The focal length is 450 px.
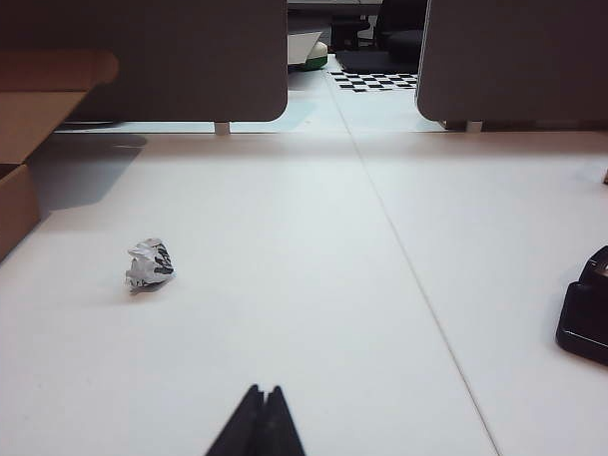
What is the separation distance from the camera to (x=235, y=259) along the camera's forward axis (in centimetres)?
40.9

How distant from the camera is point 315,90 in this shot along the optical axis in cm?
96.1

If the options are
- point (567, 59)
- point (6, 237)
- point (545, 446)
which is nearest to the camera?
point (545, 446)

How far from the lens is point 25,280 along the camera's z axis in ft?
1.242

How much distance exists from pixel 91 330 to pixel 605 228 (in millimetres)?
489

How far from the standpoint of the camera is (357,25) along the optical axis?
3.271 meters

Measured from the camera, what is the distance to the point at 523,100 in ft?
2.305

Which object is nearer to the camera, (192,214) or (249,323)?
(249,323)

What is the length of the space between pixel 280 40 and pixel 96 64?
24.1 cm

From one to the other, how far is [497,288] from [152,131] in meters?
0.560

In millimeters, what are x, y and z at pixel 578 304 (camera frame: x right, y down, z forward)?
(205, 57, 338)

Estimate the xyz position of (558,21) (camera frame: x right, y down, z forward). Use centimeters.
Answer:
(36.0, -29.3, 64.0)

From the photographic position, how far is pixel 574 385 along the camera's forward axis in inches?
11.39

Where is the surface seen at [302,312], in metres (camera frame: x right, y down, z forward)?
(-0.002, 0.065, 0.347)

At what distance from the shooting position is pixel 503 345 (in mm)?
319

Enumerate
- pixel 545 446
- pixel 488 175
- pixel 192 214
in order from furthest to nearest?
pixel 488 175, pixel 192 214, pixel 545 446

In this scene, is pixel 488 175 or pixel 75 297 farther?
pixel 488 175

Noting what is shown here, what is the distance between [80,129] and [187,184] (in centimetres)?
28.6

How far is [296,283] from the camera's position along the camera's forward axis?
0.378m

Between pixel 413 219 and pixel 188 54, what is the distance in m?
0.394

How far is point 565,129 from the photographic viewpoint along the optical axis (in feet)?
2.454

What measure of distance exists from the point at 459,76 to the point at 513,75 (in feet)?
0.262

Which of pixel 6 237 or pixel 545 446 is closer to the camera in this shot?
pixel 545 446
